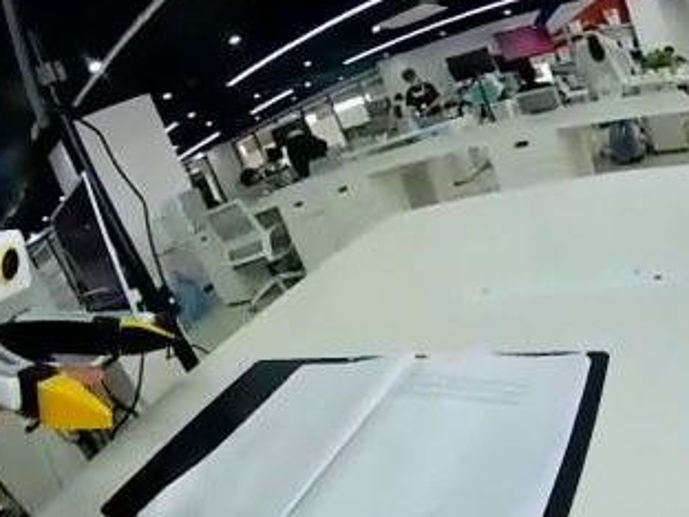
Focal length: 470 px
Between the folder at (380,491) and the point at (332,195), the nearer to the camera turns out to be the folder at (380,491).
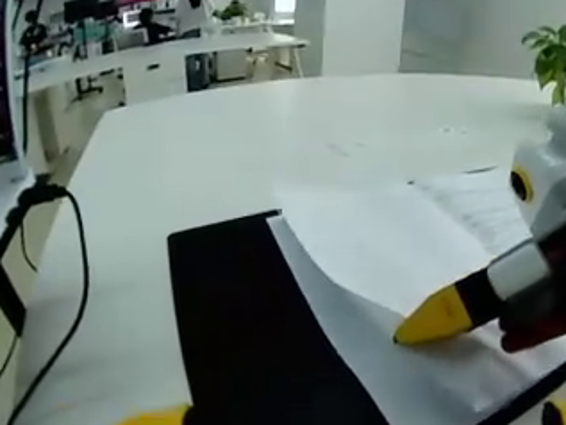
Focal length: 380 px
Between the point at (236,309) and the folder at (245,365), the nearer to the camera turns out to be the folder at (245,365).
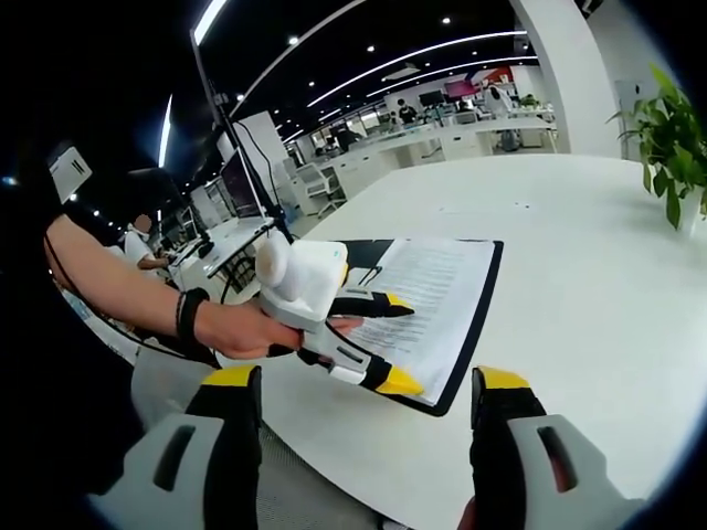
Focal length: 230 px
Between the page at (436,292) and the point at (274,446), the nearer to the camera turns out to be the point at (274,446).
